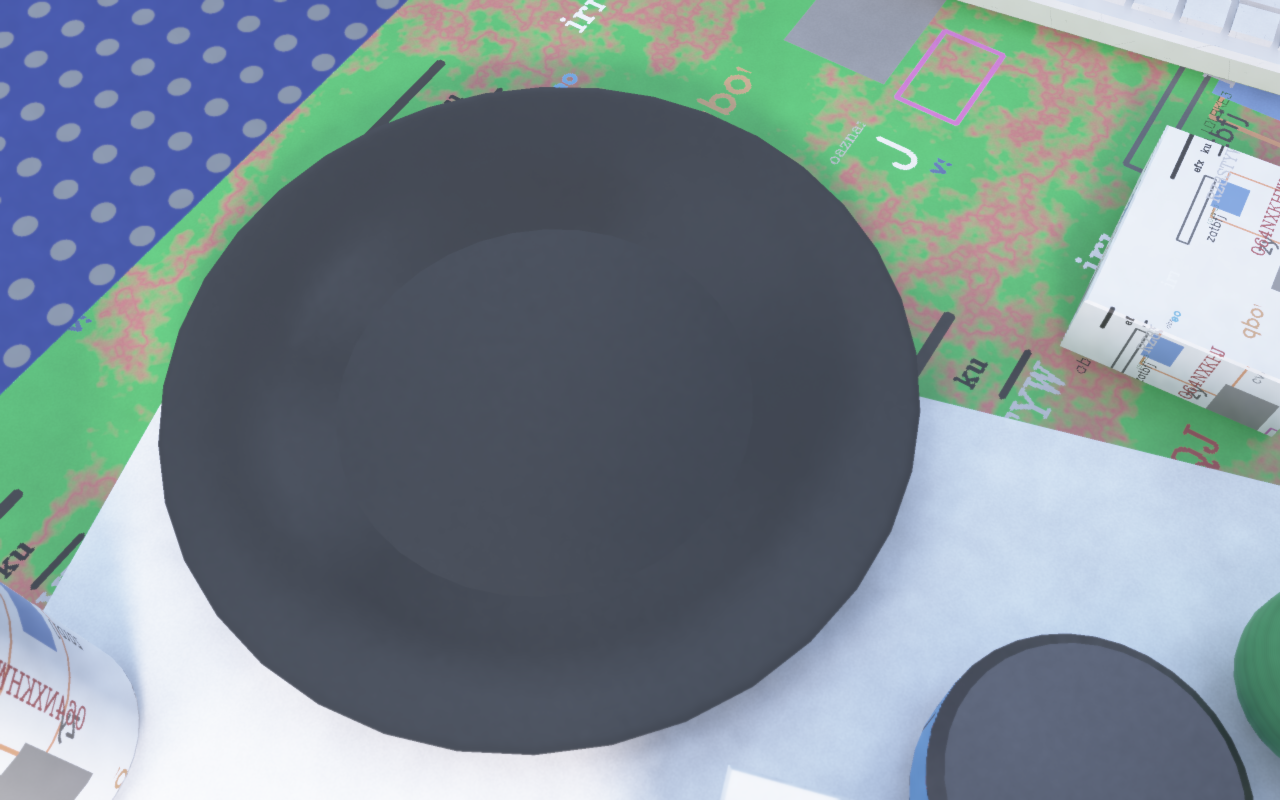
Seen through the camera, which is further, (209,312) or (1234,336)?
(209,312)

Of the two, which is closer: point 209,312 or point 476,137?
point 209,312

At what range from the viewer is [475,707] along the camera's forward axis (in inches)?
13.31

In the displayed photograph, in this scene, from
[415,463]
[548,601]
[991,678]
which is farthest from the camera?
[415,463]

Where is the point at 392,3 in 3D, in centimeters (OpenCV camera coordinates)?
(-29.1, -46.7, 138.1)

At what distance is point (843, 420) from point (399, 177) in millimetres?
187

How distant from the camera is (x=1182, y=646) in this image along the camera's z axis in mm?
359

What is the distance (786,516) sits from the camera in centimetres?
37.1

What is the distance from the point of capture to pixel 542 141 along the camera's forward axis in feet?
1.453

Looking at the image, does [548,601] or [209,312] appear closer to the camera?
[548,601]

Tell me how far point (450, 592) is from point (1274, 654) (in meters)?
0.237

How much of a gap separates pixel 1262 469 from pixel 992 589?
0.337 feet

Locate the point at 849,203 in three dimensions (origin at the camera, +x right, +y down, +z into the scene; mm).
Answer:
(79, -74, 444)

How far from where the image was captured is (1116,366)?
0.404 meters

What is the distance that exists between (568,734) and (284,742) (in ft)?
0.297

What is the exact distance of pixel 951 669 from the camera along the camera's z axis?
35.8 cm

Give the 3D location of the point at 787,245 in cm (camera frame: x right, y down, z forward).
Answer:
(5.2, -5.5, 41.8)

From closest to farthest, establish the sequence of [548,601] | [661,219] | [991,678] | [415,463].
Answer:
[991,678] < [548,601] < [415,463] < [661,219]

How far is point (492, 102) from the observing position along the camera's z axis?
44.4 cm

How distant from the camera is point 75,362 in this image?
0.421 metres

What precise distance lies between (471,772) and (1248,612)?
0.798ft

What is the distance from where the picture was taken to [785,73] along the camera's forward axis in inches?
18.78

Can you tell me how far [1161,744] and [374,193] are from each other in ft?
1.032
